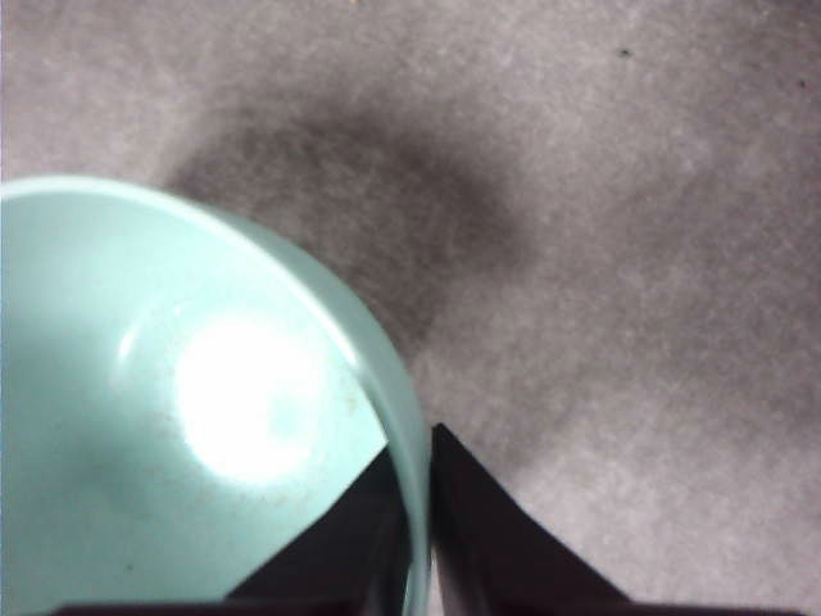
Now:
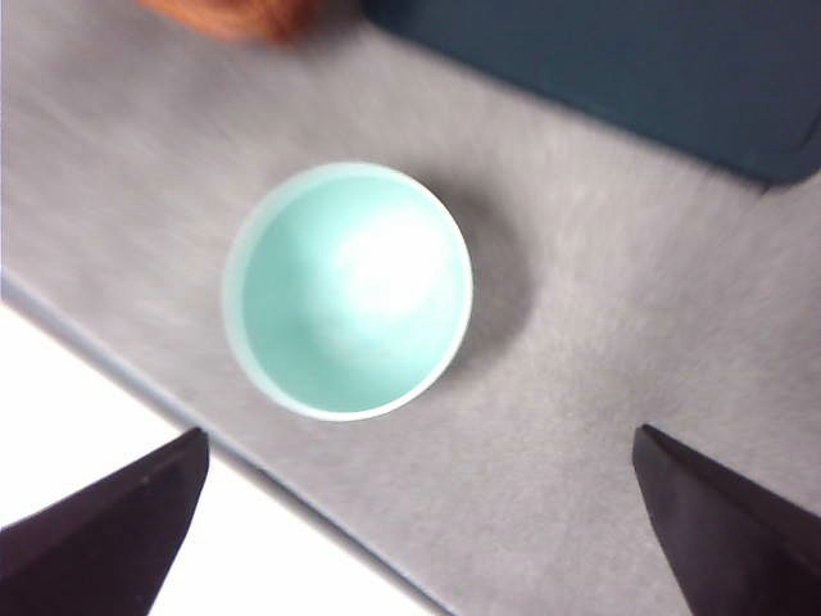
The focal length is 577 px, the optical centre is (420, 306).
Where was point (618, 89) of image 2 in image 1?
out of view
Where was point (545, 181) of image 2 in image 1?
[606, 113]
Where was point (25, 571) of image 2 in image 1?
on the gripper
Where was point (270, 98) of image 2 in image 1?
out of view
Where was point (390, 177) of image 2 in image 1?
[159, 222]
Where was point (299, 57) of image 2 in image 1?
out of view
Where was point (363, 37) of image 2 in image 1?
out of view
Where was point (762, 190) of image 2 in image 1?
out of view
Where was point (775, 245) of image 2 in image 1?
out of view
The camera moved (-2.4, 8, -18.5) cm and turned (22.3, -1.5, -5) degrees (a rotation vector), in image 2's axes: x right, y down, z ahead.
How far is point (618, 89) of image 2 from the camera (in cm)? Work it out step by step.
In image 1: out of view, so can't triangulate
Estimated depth ≈ 30.7 cm
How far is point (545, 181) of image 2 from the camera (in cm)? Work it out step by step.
In image 1: (606, 113)
Lens distortion: small
Without the rotation = (606, 113) rotated by (-22.3, 1.5, 5) degrees = (620, 360)
Parallax in y = 360 - 181 = 179 px
Pixels from centre = 360 - 306 = 54 px
Depth = (focal length · move down - pixels from centre · move ahead) / parallax = (577 · 8 - 54 · (-18.5)) / 179 = (4616 - (-999)) / 179 = 5615 / 179 = 31.4 cm
